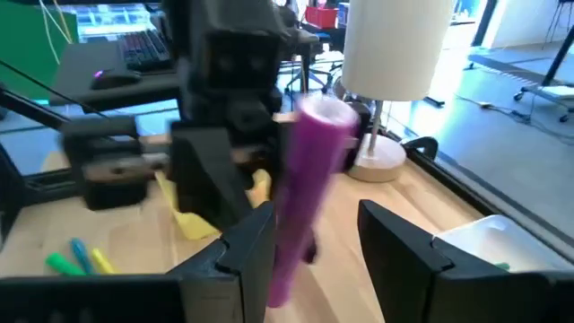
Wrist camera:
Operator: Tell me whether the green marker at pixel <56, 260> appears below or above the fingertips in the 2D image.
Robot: below
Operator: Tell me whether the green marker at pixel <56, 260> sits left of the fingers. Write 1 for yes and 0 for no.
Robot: 1
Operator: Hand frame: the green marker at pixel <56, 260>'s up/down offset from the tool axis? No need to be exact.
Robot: down: 20 centimetres
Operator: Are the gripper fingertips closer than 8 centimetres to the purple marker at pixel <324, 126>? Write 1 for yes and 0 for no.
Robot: 1
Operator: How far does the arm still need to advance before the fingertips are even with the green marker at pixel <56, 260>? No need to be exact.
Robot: 22 centimetres
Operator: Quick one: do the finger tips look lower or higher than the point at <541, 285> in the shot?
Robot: higher
